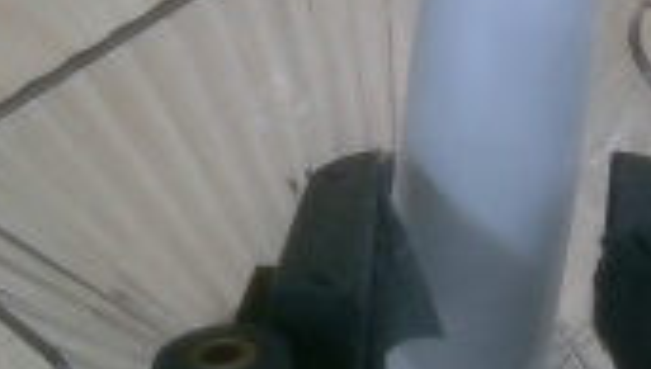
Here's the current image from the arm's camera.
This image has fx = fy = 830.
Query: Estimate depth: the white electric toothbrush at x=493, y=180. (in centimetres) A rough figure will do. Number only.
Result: 8
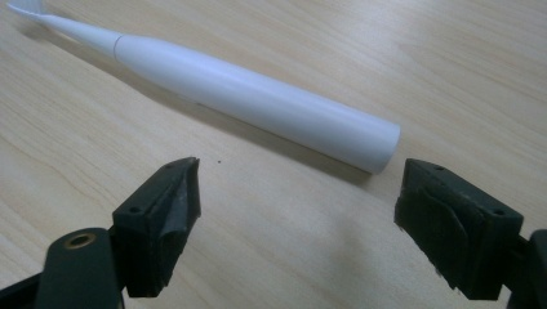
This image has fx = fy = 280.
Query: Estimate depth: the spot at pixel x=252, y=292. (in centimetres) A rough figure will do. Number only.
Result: 12
